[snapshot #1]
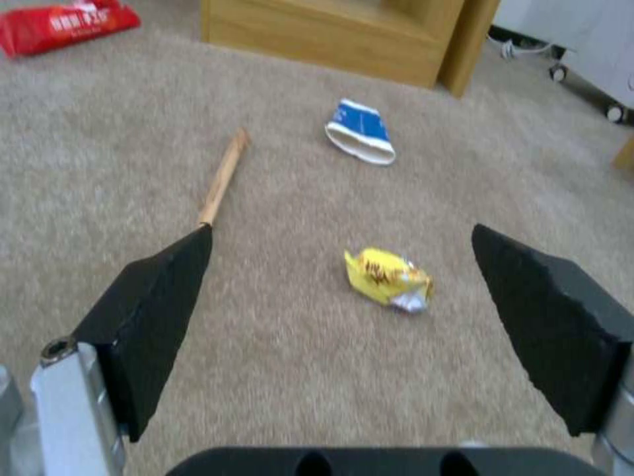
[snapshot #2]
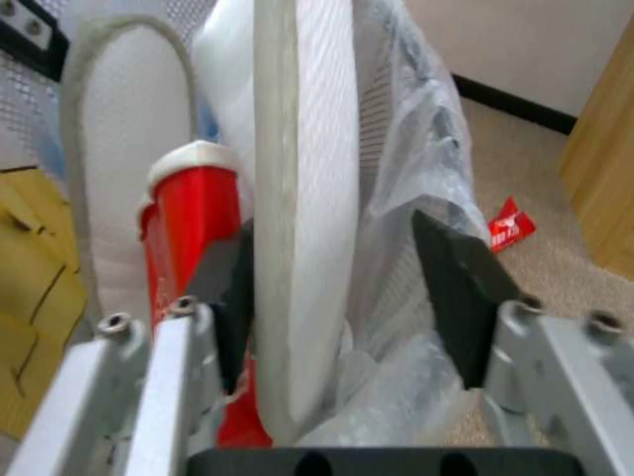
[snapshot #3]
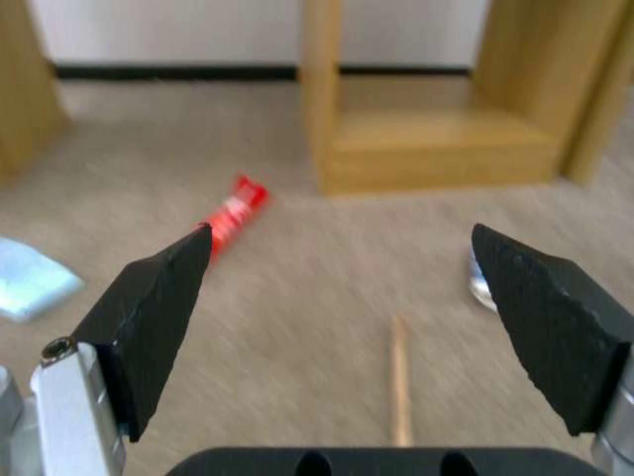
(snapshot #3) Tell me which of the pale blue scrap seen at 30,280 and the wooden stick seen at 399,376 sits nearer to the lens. The wooden stick
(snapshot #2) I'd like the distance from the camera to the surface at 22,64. 0.153 meters
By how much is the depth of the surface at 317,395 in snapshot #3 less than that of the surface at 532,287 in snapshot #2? 0.138 meters
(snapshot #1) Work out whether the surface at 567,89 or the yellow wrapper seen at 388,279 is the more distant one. The surface at 567,89
